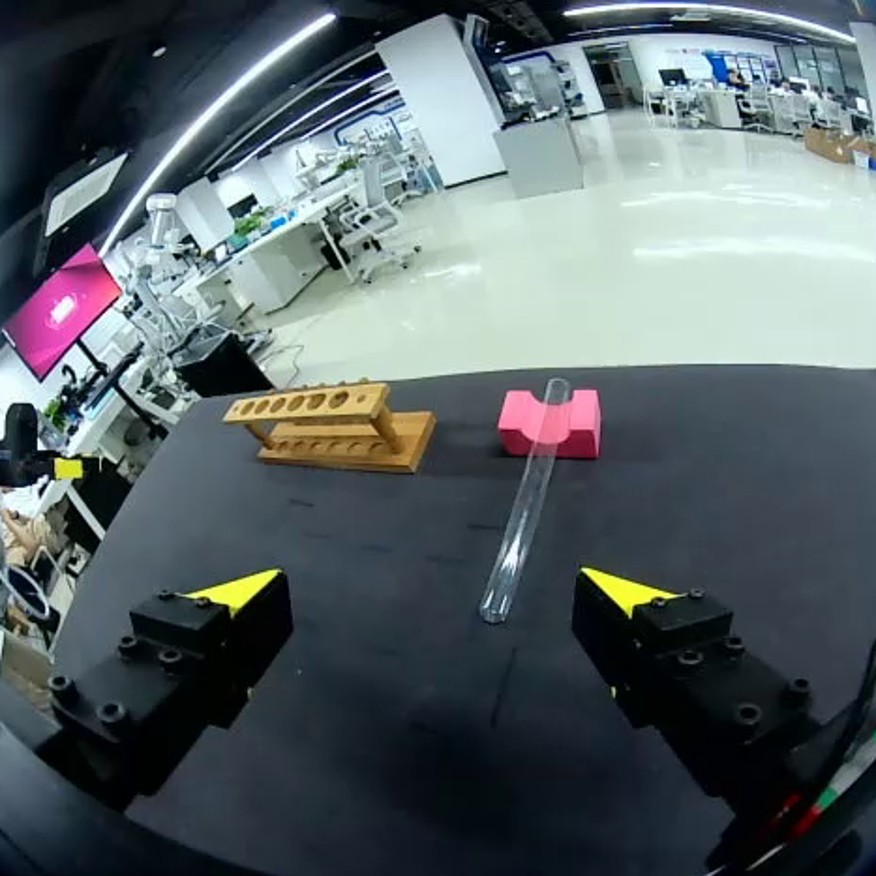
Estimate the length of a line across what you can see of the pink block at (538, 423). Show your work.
True size ≈ 8.0 cm
Edge pixels: (499, 423), (599, 423)
Size in the image = 599 - 499 = 100 px
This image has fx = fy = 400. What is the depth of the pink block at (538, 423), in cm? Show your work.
Distance from the camera = focal length × true size / size in the image = 400 × 8.0 / 100 = 32.0 cm
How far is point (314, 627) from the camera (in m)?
0.29
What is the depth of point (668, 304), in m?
1.62
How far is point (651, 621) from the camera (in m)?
0.07
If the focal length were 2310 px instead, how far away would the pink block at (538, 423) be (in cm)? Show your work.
Distance from the camera = focal length × true size / size in the image = 2310 × 8.0 / 100 = 184.8 cm
